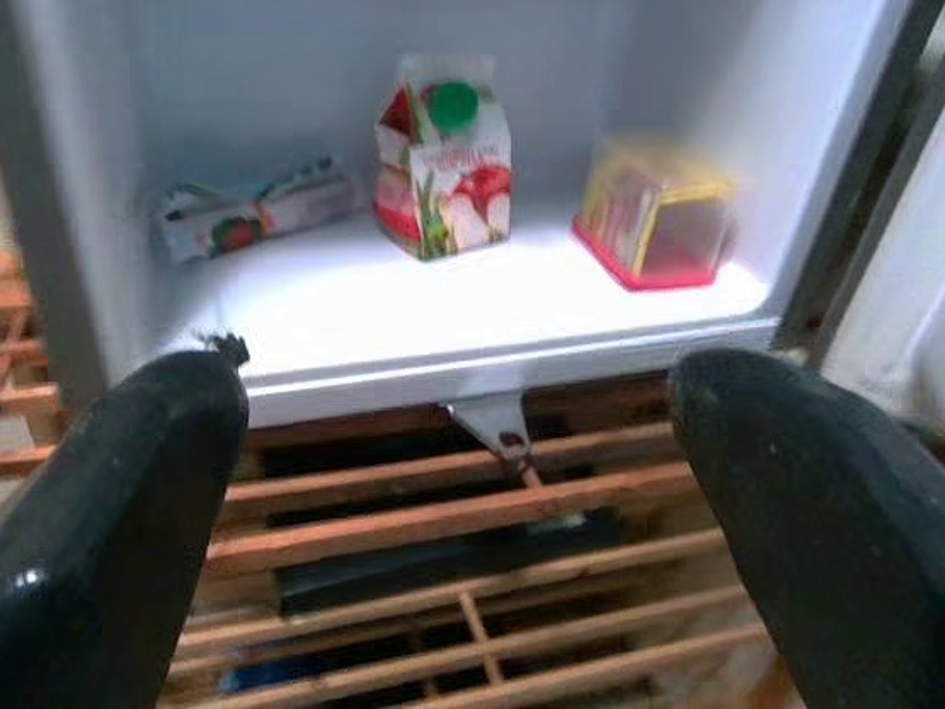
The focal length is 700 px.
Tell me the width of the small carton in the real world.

Around 8.0 cm

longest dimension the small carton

Around 11.8 cm

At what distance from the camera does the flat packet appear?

Around 42.8 cm

